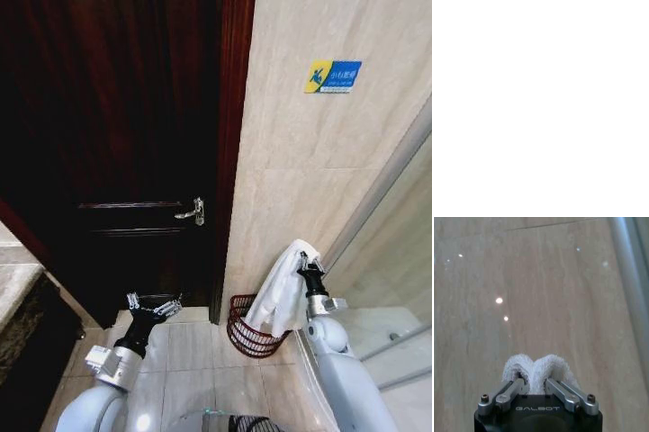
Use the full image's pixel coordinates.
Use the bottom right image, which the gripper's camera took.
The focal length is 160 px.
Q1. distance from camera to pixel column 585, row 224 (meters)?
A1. 0.376 meters.

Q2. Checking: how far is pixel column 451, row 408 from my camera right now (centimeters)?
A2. 28.2 centimeters.

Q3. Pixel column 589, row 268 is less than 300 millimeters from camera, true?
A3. Nope.

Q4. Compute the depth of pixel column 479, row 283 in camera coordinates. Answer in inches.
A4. 13.0 inches.

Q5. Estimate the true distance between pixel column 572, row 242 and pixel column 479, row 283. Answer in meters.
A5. 0.216 meters.

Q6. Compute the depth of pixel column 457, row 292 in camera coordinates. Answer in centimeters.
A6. 32.0 centimeters.

